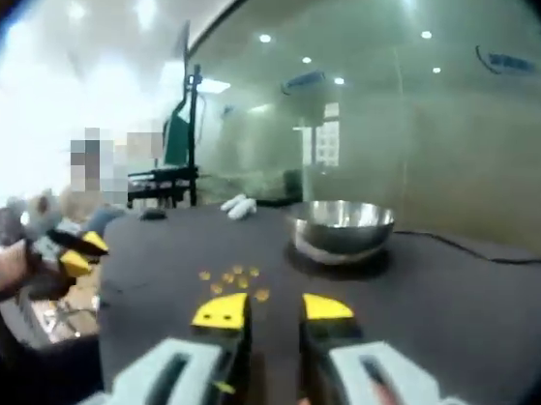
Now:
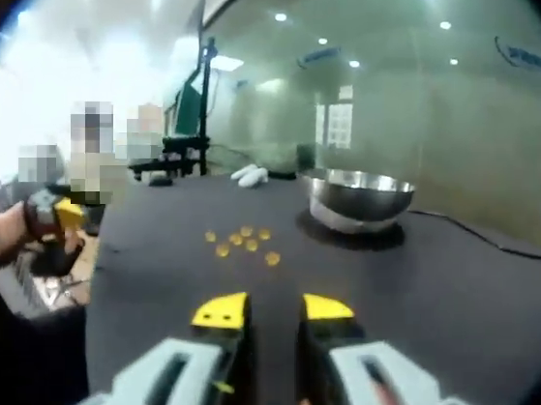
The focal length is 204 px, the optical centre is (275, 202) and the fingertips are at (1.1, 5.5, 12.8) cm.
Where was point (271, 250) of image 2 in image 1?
[260, 287]
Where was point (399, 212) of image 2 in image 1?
[380, 243]
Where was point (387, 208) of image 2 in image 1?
[367, 242]
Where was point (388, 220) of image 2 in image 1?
[370, 251]
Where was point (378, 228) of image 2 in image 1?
[362, 257]
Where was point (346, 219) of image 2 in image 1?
[330, 255]
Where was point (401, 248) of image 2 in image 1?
[387, 273]
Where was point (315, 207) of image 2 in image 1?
[300, 244]
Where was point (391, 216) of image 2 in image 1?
[373, 247]
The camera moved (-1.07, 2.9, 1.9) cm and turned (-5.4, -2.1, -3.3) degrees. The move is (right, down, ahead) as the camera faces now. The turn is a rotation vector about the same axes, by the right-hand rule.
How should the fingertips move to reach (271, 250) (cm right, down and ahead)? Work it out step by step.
In image 1: (260, 287)
Lens distortion: too large to triangulate
Depth ~ 26.3 cm
Right of the camera = (x - centre x) * depth / focal length = (271 - 275) * 26.3 / 204 = -0.5 cm
Down from the camera = (y - centre y) * depth / focal length = (250 - 202) * 26.3 / 204 = 6.2 cm
Offset = (right, down, depth) - fingertips = (-0.5, 6.2, 26.3) - (1.1, 5.5, 12.8) = (-1.6, 0.7, 13.5) cm
If I closed now, would that point be between the fingertips? no
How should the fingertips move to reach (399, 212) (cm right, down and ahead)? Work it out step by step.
In image 1: (380, 243)
Lens distortion: too large to triangulate
Depth ~ 24.4 cm
Right of the camera ~ 17.1 cm
Down from the camera ~ 1.3 cm
Offset = (right, down, depth) - fingertips = (17.1, 1.3, 24.4) - (1.1, 5.5, 12.8) = (16.0, -4.2, 11.6) cm
If I closed now, would that point be between the fingertips? no
